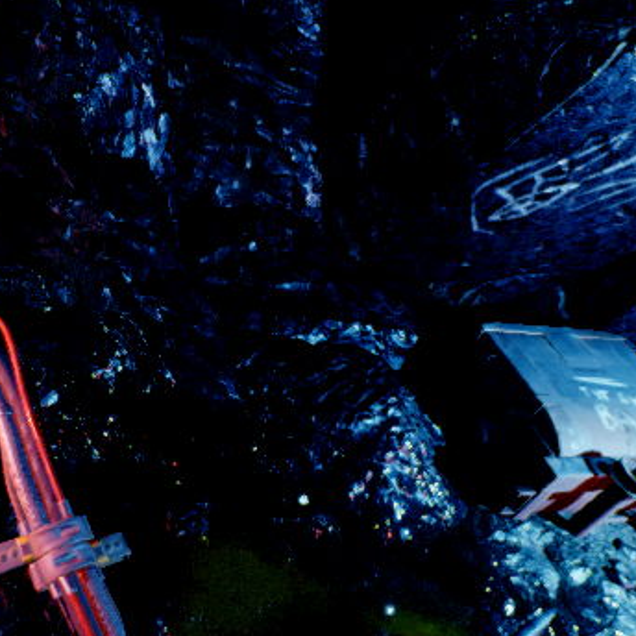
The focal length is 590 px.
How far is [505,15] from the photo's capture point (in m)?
3.19

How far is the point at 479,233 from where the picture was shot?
174 inches

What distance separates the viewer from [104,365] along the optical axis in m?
2.95

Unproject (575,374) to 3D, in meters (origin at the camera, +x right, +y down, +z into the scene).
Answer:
(1.67, 0.40, 4.36)

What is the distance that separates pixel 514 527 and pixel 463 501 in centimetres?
34

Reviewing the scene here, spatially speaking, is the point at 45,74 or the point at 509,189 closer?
the point at 45,74

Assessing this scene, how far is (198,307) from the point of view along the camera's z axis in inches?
135

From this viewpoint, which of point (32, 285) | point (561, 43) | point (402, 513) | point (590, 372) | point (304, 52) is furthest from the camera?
point (590, 372)

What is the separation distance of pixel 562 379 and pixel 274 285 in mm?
1991

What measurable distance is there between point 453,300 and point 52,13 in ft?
11.5

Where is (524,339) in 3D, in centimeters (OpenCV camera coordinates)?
(138, 17, 449)

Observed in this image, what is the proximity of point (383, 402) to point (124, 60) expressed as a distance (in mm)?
2460

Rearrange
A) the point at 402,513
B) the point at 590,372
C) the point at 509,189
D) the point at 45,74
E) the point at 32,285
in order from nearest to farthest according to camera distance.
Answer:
1. the point at 32,285
2. the point at 45,74
3. the point at 402,513
4. the point at 509,189
5. the point at 590,372

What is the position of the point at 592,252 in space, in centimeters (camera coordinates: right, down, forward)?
(193, -45, 483)

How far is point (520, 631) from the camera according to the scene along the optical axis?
126 inches

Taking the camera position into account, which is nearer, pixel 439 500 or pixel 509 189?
pixel 439 500

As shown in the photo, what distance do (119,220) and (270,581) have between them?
204 cm

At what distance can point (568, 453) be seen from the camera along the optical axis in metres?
3.82

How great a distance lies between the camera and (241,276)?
3971 mm

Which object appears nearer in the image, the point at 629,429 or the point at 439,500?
the point at 439,500

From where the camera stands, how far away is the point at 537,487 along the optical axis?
12.4 ft

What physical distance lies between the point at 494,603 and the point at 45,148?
11.2 feet

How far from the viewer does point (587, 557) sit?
153 inches
